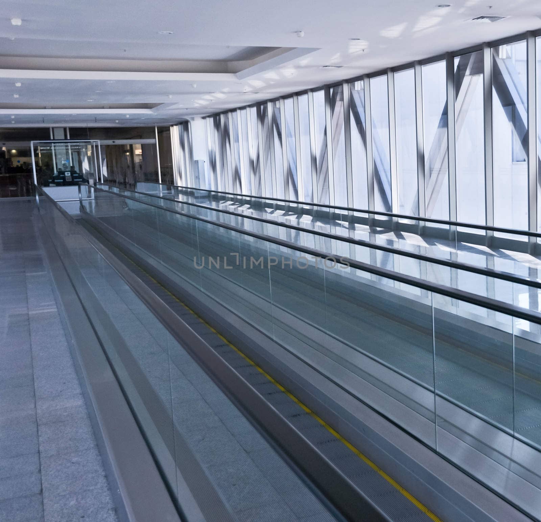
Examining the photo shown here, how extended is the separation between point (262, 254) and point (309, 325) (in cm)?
122

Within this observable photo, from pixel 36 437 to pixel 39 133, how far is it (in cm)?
2896

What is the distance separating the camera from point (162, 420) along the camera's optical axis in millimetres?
2939

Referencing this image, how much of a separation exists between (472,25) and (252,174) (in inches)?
571

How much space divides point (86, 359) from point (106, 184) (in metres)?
15.0

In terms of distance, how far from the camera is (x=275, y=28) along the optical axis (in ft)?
30.7

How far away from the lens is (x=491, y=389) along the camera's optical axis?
365 cm

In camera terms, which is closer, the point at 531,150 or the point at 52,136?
the point at 531,150

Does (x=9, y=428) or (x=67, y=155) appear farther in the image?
(x=67, y=155)

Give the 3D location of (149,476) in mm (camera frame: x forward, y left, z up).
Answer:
(2947, 600, -1069)

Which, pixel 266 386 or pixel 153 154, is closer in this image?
pixel 266 386

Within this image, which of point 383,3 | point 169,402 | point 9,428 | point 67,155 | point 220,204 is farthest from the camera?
point 67,155

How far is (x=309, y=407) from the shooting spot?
508 cm

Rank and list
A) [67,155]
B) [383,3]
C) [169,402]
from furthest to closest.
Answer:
[67,155] → [383,3] → [169,402]

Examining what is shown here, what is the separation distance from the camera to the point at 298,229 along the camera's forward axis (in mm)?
6934

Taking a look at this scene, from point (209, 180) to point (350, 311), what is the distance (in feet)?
79.6

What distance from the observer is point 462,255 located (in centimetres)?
839

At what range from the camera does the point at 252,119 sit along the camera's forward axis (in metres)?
23.4

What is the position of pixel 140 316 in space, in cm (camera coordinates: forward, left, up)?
(343, 75, -32)

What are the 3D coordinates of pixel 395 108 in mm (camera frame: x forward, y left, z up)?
(14656, -3084, 3756)

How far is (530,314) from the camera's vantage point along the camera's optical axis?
118 inches

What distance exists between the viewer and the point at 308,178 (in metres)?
19.6

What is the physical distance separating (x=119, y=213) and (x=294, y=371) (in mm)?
8915
